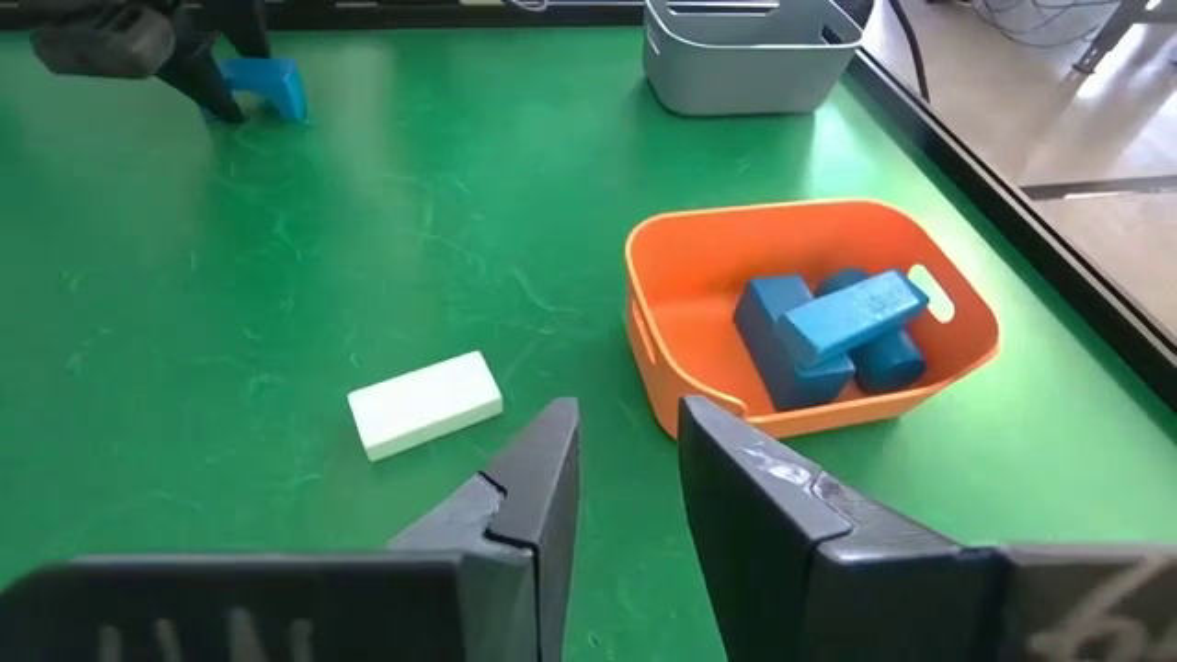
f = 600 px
[request] Is the dark blue block seen at (868, 309) narrow enough to fit between fingers with a 50 mm opening?
[reply] Yes.
[request] With the wrist camera held in place, toward which side should the dark blue block seen at (868, 309) be moved to centre it horizontally in the image?
[reply] Left.
